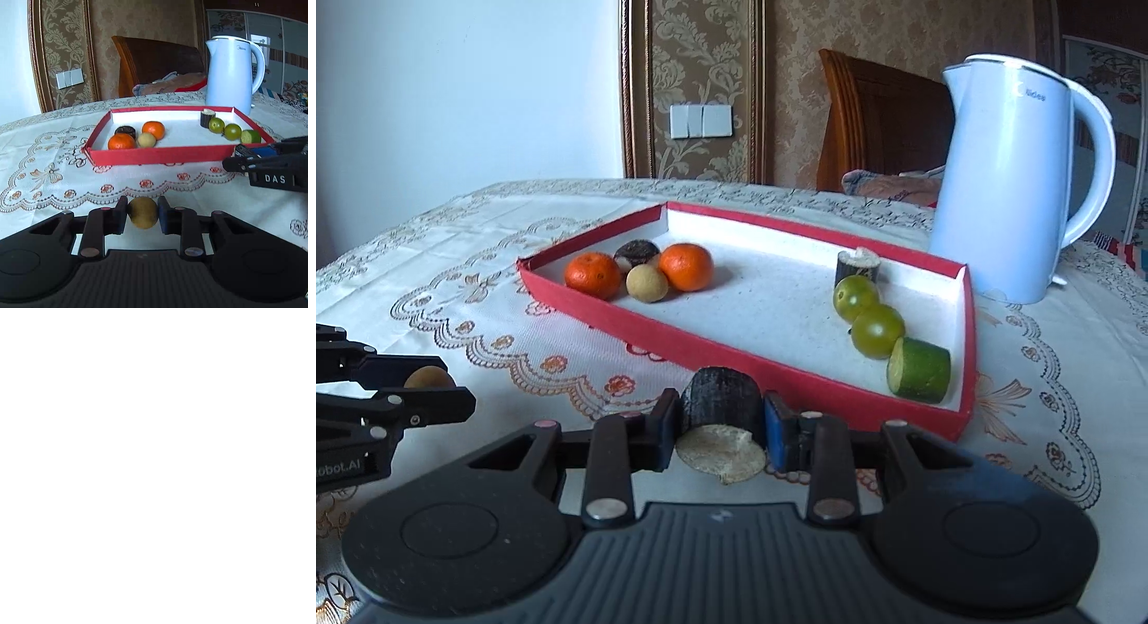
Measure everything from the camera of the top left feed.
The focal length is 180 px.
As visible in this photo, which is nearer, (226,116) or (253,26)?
(226,116)

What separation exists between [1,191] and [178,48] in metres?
2.14

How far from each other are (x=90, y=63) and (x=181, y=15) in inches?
69.95

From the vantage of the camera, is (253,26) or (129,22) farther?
(253,26)

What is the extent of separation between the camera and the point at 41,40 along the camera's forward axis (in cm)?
62.9

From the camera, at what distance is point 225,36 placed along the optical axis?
1.253 ft

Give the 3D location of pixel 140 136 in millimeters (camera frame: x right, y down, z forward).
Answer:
(-24, -29, 302)

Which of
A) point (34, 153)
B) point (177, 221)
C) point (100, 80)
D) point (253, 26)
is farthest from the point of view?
point (253, 26)

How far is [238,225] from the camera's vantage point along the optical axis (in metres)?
0.08

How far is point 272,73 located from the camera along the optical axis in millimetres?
2659

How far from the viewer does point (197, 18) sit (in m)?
2.20

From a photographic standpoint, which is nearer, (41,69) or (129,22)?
(41,69)

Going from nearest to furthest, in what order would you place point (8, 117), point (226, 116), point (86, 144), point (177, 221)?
1. point (177, 221)
2. point (86, 144)
3. point (226, 116)
4. point (8, 117)

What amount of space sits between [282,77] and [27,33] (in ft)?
12.47

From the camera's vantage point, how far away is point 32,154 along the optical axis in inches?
12.41

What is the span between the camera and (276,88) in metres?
2.70

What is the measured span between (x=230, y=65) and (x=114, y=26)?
42.70 inches

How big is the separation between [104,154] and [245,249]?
22.7cm

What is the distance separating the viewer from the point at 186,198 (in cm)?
21.1

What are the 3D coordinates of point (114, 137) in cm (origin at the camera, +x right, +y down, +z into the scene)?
(-6.3, -2.6, 28.1)

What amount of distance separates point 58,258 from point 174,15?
2.43m

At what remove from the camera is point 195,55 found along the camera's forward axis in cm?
226.6

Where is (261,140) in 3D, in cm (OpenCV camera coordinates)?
(20.5, -2.6, 29.4)
